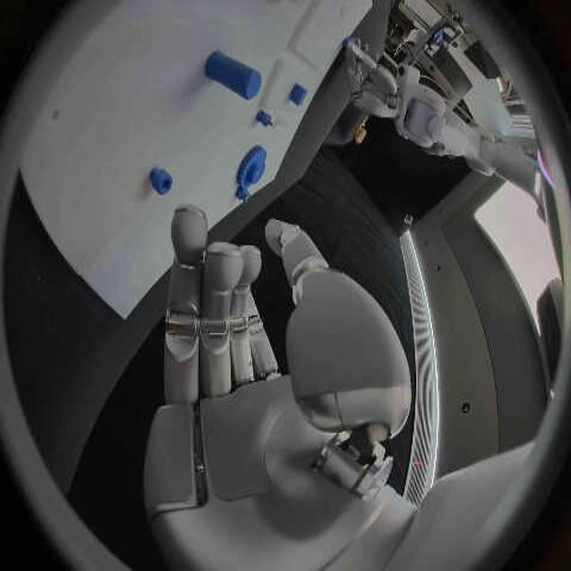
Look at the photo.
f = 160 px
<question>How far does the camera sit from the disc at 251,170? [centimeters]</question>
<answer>About 21.6 centimeters</answer>
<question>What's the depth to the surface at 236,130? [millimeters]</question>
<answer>About 144 millimeters</answer>
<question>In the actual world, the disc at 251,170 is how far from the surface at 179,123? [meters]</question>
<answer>About 0.146 meters</answer>
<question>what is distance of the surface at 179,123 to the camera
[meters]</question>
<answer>About 0.080 meters</answer>
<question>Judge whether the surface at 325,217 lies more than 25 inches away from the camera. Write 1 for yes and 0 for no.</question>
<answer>1</answer>
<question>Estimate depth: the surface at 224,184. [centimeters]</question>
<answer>About 20.0 centimeters</answer>
